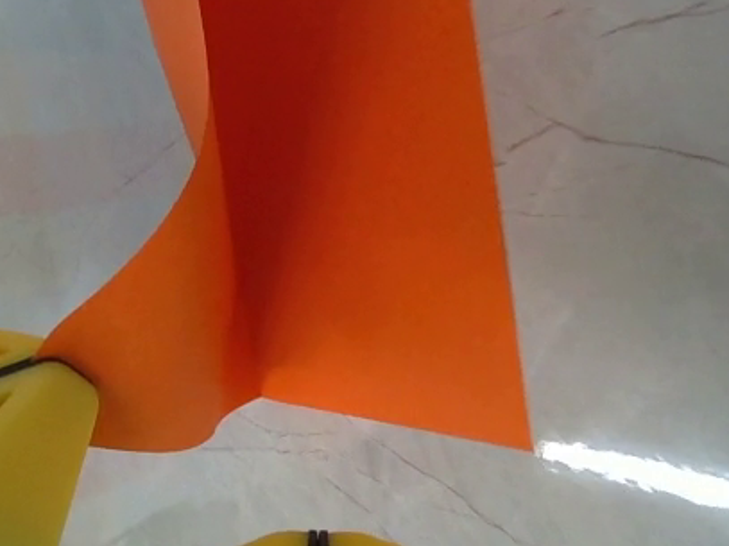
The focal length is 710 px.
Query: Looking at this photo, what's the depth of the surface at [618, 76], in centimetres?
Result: ~11.2 cm
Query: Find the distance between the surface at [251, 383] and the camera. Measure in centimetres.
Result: ~20.6 cm
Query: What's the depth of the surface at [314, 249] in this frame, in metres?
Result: ~0.176 m
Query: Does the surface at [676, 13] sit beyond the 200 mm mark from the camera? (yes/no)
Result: no
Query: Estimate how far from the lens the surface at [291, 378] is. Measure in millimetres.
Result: ~195 mm
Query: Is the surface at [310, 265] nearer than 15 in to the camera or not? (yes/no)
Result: yes
